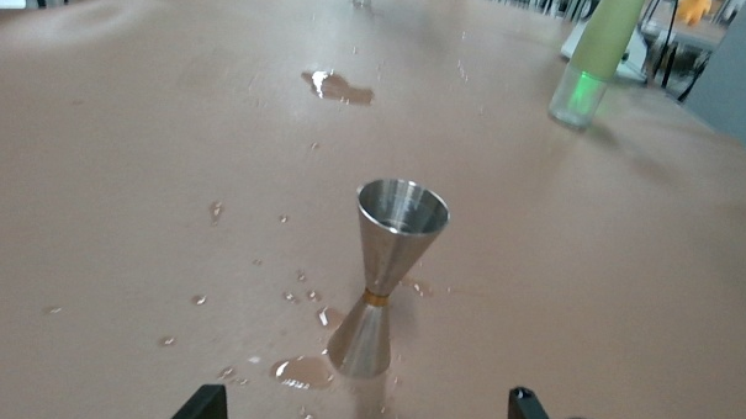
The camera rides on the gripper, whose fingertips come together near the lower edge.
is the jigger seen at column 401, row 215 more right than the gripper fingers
Yes.
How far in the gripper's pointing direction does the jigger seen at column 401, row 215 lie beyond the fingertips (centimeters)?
9.8
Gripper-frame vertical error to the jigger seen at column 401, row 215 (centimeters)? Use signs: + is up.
6.3
